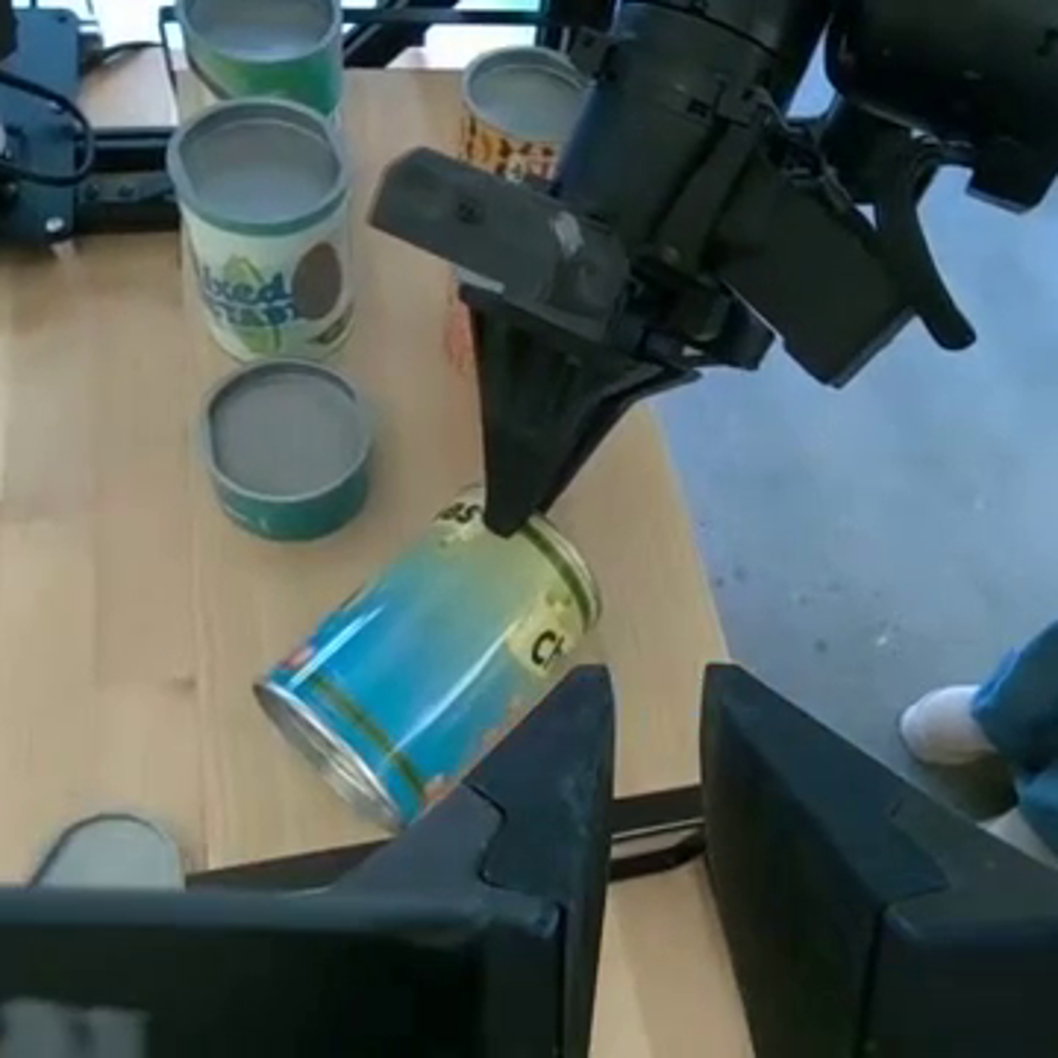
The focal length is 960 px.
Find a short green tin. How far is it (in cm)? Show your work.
Position in the image: (289, 415)
Edge pixels: (285, 362), (285, 539)
Span in the image = 539 - 362 = 177 px
Physical span ≈ 6.9 cm
Depth = focal length × physical span / span in the image = 960 × 6.9 / 177 = 37.4 cm
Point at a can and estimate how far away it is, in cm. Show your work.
Position in the image: (254, 157)
Edge pixels: (189, 232), (344, 225)
Span in the image = √((344 - 189)² + (232 - 225)²) = 155 px
Physical span ≈ 5.6 cm
Depth = focal length × physical span / span in the image = 960 × 5.6 / 155 = 34.7 cm
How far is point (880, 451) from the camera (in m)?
1.555
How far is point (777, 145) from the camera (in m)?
0.271
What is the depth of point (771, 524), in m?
1.447
